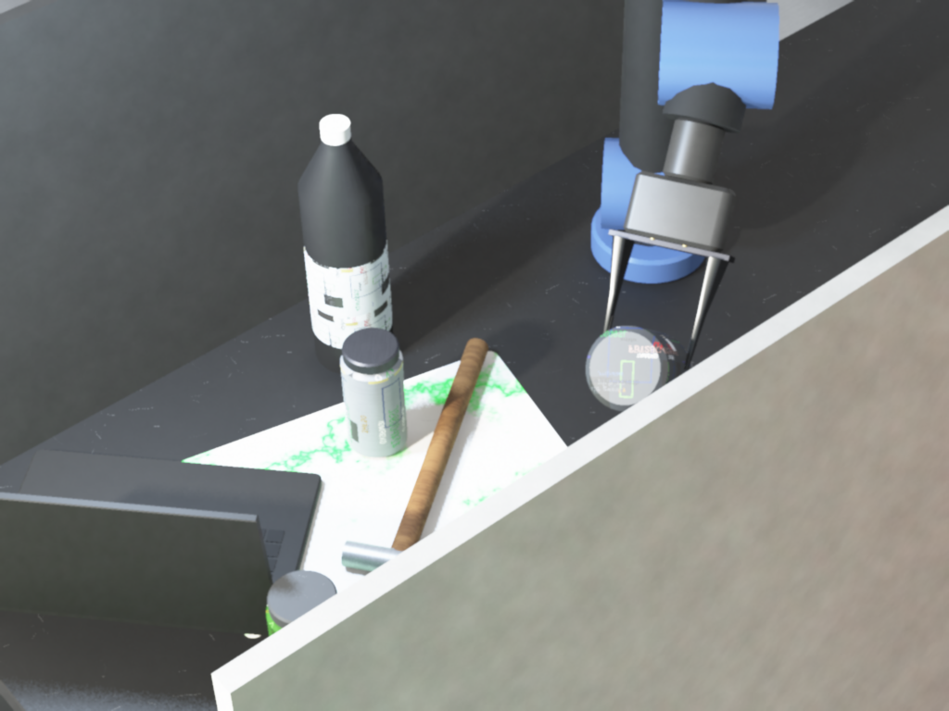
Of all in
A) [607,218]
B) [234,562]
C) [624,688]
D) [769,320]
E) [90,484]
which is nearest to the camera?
[769,320]

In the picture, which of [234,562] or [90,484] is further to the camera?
[90,484]

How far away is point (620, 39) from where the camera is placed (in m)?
2.87

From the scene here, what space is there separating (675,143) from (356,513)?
1.626ft

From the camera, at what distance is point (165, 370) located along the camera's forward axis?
260.0 centimetres

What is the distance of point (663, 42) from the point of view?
187.9cm

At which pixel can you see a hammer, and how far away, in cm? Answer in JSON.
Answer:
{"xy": [428, 468], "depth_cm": 200.8}

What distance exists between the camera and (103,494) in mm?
2010

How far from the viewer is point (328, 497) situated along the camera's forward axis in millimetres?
2016

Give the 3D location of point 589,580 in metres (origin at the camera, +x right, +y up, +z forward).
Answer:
(0.087, -0.169, 1.465)

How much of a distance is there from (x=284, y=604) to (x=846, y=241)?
0.89m

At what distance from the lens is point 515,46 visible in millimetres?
2719

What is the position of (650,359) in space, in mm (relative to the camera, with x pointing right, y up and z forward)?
(169, -4, 1876)

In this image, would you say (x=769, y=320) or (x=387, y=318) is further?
(x=387, y=318)

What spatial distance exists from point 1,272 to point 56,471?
38.3 centimetres

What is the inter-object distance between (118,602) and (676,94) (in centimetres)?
73.0

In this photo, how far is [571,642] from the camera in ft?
4.91

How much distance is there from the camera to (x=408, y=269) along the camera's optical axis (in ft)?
7.46

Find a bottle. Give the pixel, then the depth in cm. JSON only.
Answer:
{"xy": [344, 242], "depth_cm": 201.6}
